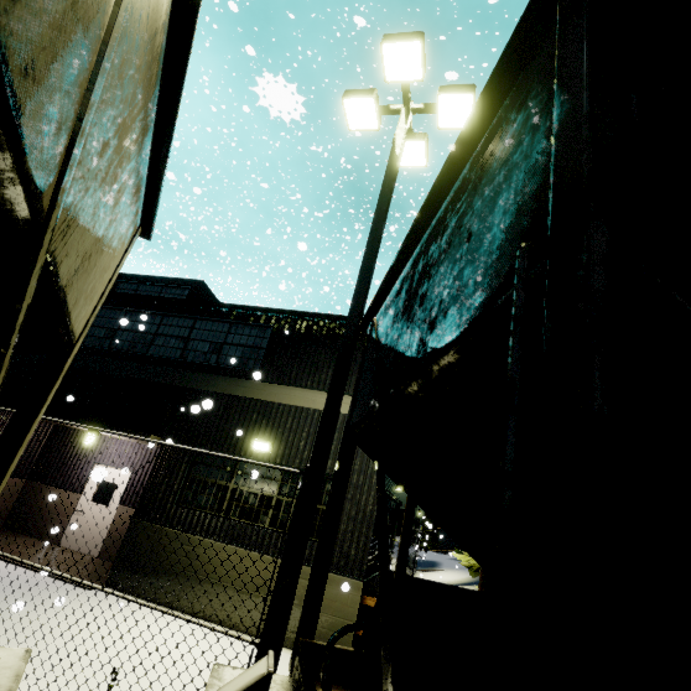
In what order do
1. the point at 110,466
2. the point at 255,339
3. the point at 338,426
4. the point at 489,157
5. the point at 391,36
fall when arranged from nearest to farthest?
1. the point at 489,157
2. the point at 391,36
3. the point at 338,426
4. the point at 255,339
5. the point at 110,466

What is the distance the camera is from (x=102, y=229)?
2.17 metres

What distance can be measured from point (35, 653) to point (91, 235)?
22.9 feet

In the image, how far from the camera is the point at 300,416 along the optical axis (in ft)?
33.5

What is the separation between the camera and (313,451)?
496cm

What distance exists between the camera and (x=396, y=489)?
11.4 metres

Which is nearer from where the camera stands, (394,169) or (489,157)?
(489,157)

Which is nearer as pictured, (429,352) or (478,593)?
(429,352)

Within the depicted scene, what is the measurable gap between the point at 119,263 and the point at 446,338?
265cm

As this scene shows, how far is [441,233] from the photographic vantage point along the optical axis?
6.84 ft

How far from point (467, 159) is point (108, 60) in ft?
4.92

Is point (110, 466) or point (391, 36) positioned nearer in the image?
point (391, 36)

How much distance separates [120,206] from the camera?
234 centimetres

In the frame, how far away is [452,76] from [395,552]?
1390 cm

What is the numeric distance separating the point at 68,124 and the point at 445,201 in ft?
5.59

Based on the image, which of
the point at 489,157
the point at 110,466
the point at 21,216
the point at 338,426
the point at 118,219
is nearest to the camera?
the point at 21,216

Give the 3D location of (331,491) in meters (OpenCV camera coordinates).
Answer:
(-0.11, 1.19, 3.20)

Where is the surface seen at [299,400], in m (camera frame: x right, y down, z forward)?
(-1.19, 1.46, 10.41)

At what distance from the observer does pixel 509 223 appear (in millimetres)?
1234

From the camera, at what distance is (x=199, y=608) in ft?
28.7

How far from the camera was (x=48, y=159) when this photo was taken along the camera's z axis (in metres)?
1.22

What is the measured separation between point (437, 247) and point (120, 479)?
1401 centimetres

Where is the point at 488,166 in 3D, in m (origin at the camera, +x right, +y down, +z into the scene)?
(0.59, -0.73, 1.62)
